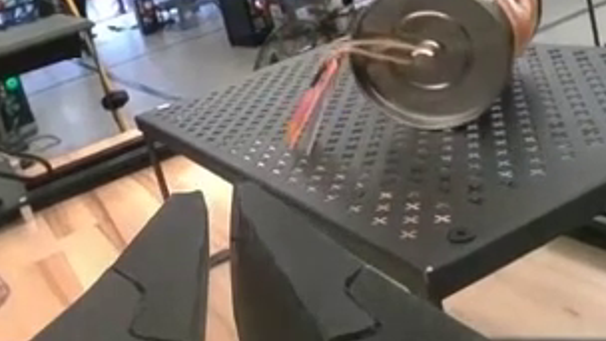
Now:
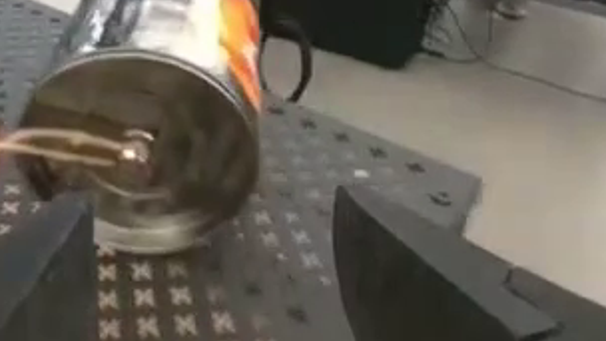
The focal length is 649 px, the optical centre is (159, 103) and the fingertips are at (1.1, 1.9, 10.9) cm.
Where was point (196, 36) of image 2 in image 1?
out of view
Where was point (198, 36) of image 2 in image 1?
out of view
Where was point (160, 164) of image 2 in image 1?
[445, 66]
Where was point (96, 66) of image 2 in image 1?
out of view
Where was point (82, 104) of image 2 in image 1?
[393, 28]
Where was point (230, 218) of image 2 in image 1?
[495, 109]
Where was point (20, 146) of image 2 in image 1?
[352, 49]
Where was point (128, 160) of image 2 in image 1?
[419, 55]
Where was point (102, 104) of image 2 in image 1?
[406, 27]
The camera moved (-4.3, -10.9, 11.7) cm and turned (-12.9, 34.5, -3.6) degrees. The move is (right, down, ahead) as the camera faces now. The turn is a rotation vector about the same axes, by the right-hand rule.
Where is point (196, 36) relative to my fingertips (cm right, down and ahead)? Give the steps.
In image 1: out of view, so can't triangulate
Depth ≈ 19.4 cm
Right of the camera = (x − centre x) × depth / focal length = (196 − 159) × 19.4 / 649 = 1.1 cm
Down from the camera = (y − centre y) × depth / focal length = (36 − 103) × 19.4 / 649 = -2.0 cm
From the fingertips = (right, down, depth) − fingertips = (1.1, -2.0, 19.4) − (1.1, 1.9, 10.9) = (0.0, -3.9, 8.5) cm
Would closing now pinch that exact spot? no
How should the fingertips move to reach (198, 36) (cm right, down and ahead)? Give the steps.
In image 1: out of view, so can't triangulate
Depth ≈ 19.4 cm
Right of the camera = (x − centre x) × depth / focal length = (198 − 159) × 19.4 / 649 = 1.2 cm
Down from the camera = (y − centre y) × depth / focal length = (36 − 103) × 19.4 / 649 = -2.0 cm
From the fingertips = (right, down, depth) − fingertips = (1.2, -2.0, 19.4) − (1.1, 1.9, 10.9) = (0.1, -3.9, 8.5) cm
Would closing now pinch that exact spot? no
